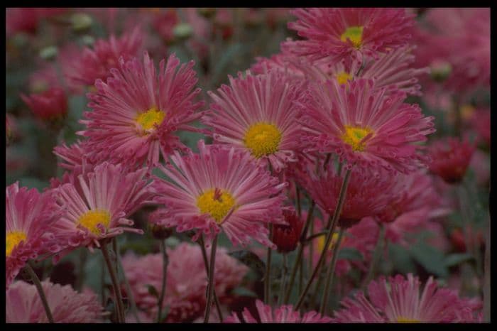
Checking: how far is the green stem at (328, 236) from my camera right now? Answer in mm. It's roughly 514 mm from the lens.
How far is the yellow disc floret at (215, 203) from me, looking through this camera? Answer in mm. About 492 mm.
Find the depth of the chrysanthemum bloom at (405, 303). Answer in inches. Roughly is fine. 22 in from the camera.
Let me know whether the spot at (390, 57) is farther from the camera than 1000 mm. no
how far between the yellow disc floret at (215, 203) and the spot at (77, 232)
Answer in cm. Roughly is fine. Around 6 cm.
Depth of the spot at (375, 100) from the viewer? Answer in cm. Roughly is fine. 50 cm or so.
